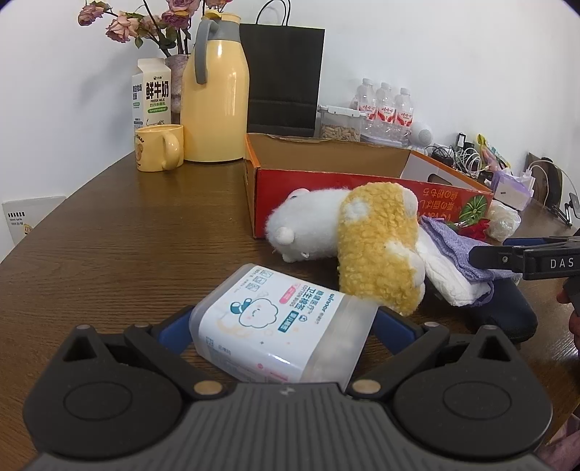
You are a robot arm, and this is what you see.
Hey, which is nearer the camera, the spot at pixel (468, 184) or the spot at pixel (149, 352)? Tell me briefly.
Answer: Closer: the spot at pixel (149, 352)
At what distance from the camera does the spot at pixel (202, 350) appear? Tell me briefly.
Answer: 120 millimetres or so.
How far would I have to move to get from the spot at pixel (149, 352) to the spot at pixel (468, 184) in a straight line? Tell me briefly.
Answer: Somewhere around 441 millimetres.
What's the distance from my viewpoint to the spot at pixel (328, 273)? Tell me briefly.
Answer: It's 231 millimetres away.
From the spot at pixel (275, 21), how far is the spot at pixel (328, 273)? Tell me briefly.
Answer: Best guess: 705 millimetres.
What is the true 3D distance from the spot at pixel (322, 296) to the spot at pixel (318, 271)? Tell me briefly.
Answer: I'd say 98 millimetres.
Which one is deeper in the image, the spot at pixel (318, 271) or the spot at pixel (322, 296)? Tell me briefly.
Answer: The spot at pixel (318, 271) is farther.
